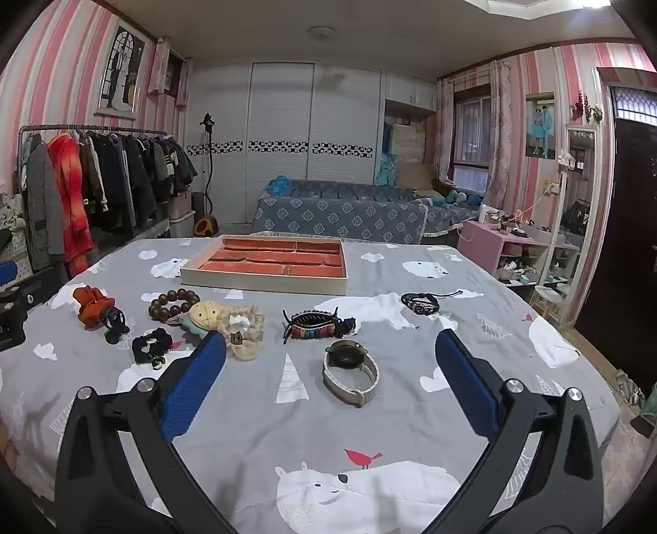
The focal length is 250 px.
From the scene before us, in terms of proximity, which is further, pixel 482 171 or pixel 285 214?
pixel 482 171

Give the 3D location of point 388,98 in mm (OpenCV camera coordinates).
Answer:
(924, -2492, 3246)

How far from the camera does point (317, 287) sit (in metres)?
0.46

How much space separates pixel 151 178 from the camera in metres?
1.68

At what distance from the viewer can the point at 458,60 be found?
2262mm

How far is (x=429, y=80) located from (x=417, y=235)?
3.17 meters

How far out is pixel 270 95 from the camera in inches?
121.02

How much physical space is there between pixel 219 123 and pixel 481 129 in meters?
3.73

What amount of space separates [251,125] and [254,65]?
1012mm

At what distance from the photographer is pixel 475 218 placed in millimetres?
1961

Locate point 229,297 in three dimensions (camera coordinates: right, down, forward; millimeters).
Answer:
(-178, 66, 431)

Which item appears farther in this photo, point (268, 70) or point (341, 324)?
point (268, 70)

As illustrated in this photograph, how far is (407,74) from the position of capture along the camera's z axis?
3096 millimetres

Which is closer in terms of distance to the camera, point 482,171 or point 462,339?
point 462,339

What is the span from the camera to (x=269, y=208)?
5.652 ft

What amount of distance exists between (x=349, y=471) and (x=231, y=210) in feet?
12.79

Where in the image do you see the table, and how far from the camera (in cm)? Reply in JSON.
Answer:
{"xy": [410, 431], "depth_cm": 19.9}

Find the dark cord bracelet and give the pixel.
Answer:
(420, 303)

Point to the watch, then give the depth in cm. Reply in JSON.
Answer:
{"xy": [350, 371], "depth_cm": 28.2}

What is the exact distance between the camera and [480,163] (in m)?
2.78
